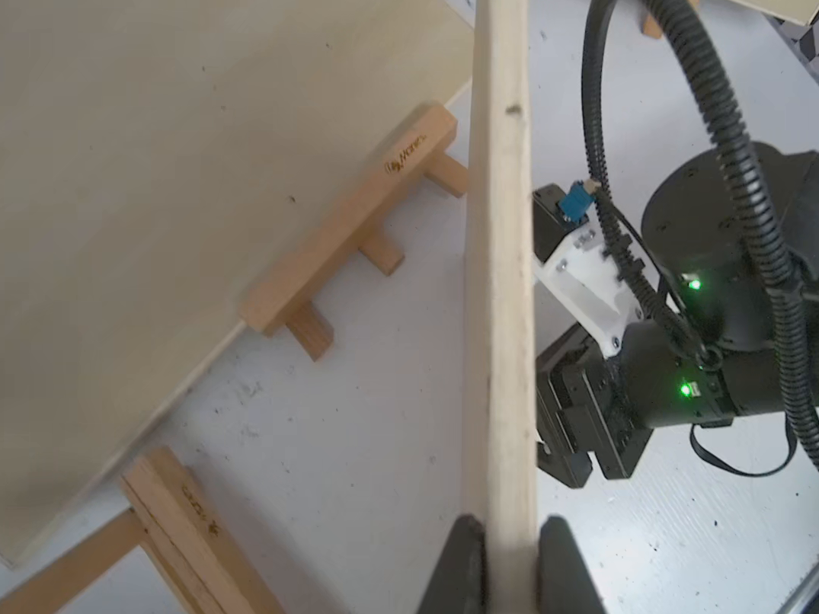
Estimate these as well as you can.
| fingertip distance (the wooden easel @ [171, 522]) | 26.3 cm. |
| range to the board @ [14, 186] from gripper tips | 42.5 cm. |
